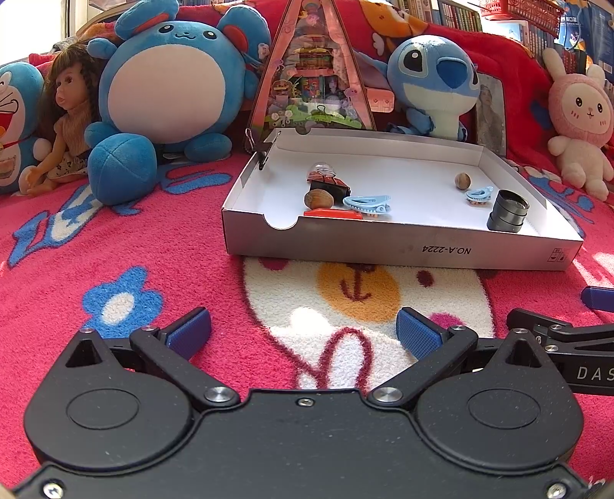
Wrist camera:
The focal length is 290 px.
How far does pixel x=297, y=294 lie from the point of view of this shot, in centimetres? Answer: 16.5 centimetres
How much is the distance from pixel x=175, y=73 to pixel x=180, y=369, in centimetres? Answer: 31.9 centimetres
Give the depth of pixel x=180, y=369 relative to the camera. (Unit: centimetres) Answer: 6.9 centimetres
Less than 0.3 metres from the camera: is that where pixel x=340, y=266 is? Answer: Yes
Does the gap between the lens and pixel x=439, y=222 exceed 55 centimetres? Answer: No
